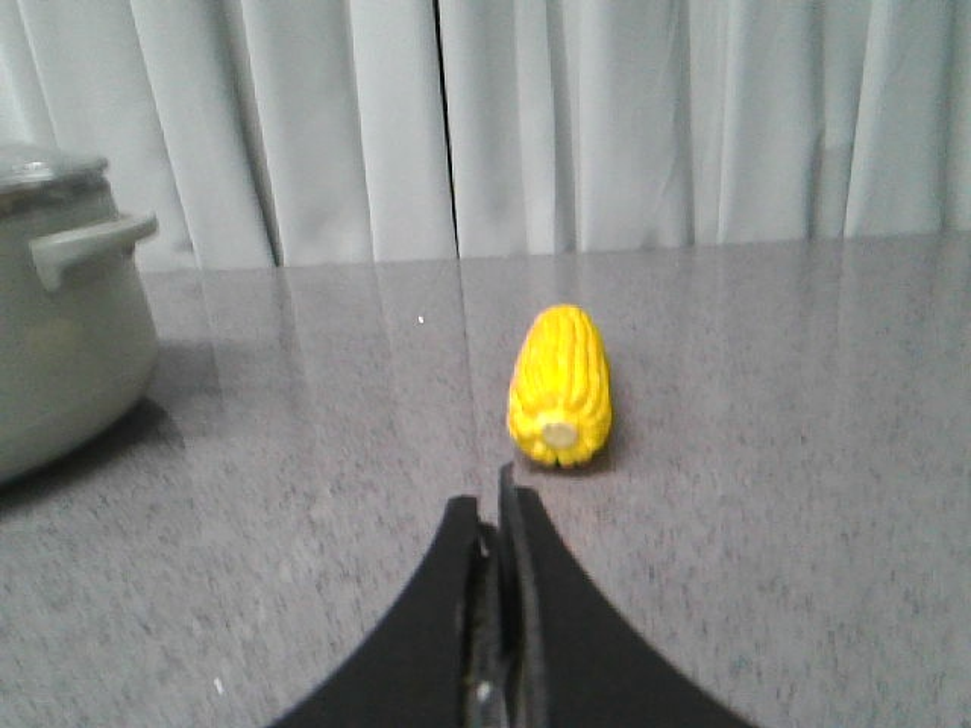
Question: With the corn as the reference, is the pot at (79, 345) to its left or right in the image?
a. left
b. right
Answer: a

Question: Is the gripper's fingertip position past the pot at (79, 345) after moving 60 cm forward?
a. Yes
b. No
Answer: a

